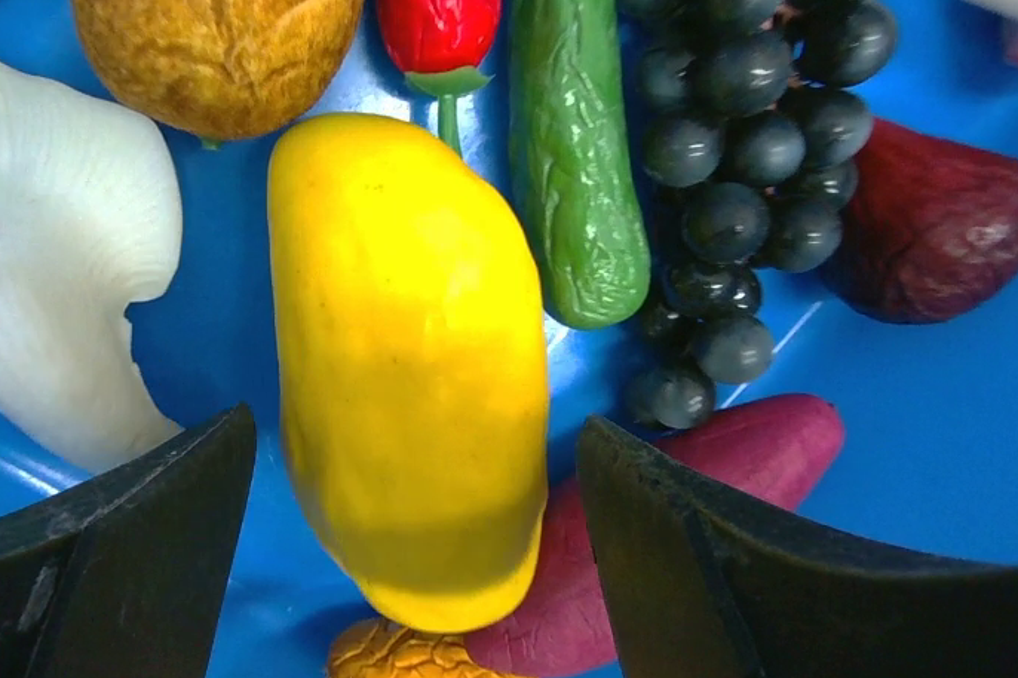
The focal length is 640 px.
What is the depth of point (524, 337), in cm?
12.7
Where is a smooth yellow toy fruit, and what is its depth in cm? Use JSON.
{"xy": [402, 270], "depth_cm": 11.7}
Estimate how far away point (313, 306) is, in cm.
12.2
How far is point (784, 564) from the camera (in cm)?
6.2
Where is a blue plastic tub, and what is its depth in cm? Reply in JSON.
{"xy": [941, 485], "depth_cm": 15.5}
